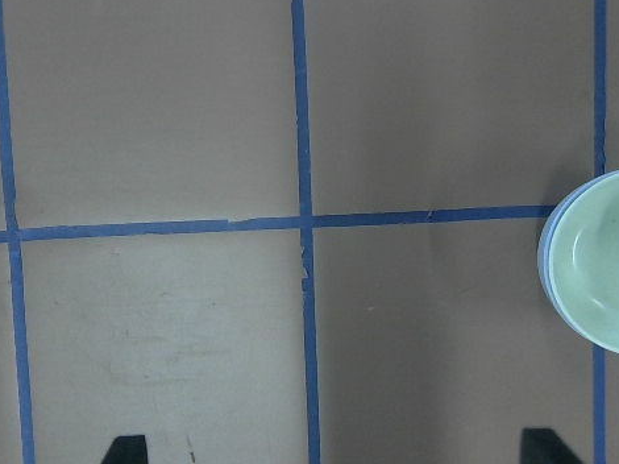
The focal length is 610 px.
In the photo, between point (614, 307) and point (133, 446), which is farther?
point (614, 307)

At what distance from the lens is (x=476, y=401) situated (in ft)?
1.712

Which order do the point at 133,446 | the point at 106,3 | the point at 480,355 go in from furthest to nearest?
the point at 480,355 → the point at 106,3 → the point at 133,446

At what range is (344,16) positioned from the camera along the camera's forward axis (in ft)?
1.614

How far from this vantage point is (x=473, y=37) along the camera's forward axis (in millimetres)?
497

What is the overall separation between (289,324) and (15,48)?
317 millimetres

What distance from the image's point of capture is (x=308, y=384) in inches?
20.27

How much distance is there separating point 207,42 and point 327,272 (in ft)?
0.691

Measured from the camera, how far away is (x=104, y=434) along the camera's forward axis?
0.511 metres

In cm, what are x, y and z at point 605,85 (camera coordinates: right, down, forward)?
(24.0, -11.9, 50.5)

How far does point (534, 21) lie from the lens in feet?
1.635

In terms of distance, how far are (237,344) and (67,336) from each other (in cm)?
14.2

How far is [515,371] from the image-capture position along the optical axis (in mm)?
521

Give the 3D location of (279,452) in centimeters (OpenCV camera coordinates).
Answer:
(-2.5, 18.7, 51.8)

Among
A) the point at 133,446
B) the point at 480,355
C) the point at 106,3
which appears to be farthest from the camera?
the point at 480,355

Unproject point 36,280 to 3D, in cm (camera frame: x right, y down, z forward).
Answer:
(-22.7, 4.0, 49.8)

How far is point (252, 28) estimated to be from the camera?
490mm

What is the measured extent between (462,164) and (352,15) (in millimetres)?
150

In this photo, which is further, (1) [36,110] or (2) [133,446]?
(1) [36,110]

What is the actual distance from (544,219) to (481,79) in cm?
12.6

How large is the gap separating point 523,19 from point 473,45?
0.148ft

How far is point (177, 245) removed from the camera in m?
0.501
